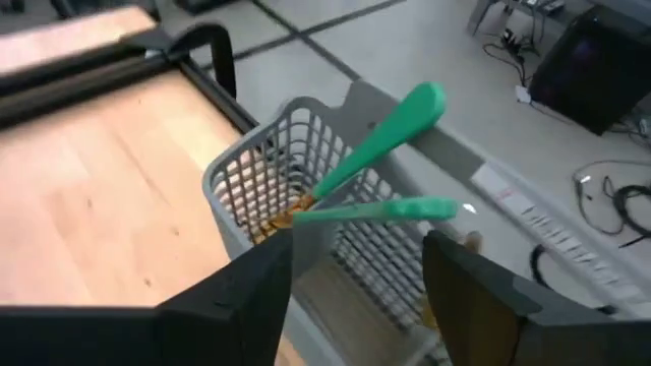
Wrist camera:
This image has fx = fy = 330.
The teal handle seen at (414,116): still ahead of the fingertips after they advance 10 centimeters in the direction they face?
No
Need the left-right offset of the teal handle seen at (414,116) wrt the fingertips. Measure in centimeters.
Right: 2.9 centimeters
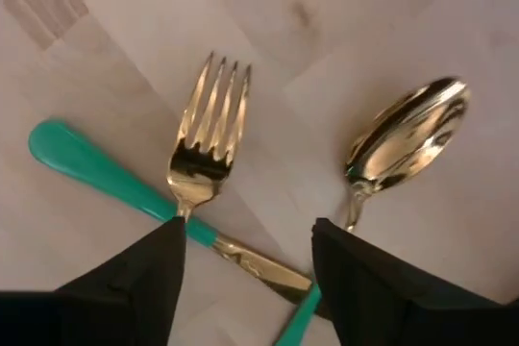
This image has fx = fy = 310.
The spoon seen at (407,137): still ahead of the fingertips after they advance 2 centimeters in the direction they face?
Yes
Need the left-right offset of the teal handle seen at (62,149) wrt the fingertips. Measure in centimeters.
Left: 7.8 centimeters
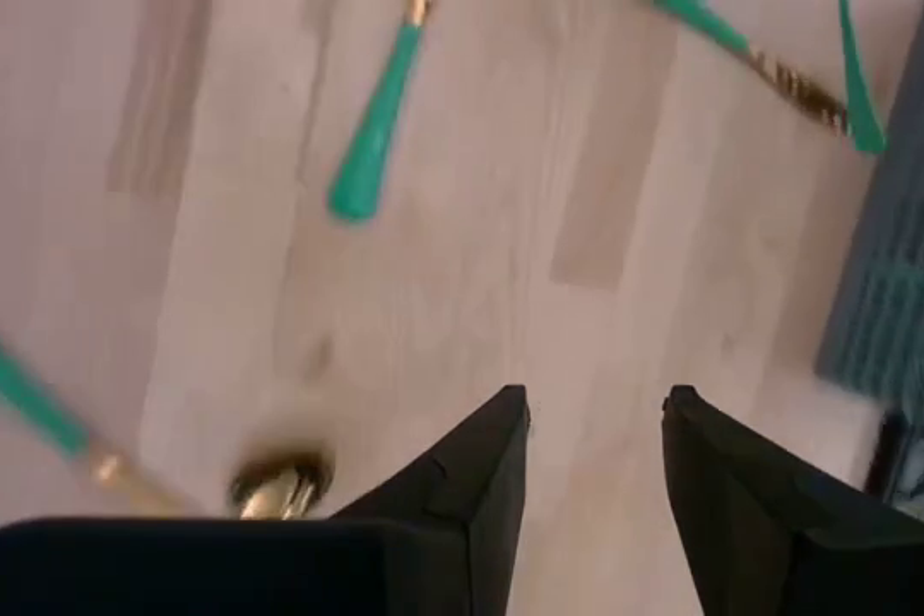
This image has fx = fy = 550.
The teal handle seen at (356,190): still ahead of the fingertips after they advance 36 centimeters in the direction they face?
No
Need the left-right offset of the teal handle seen at (356,190) wrt the fingertips. Measure in centimeters.
Left: 10.1 centimeters
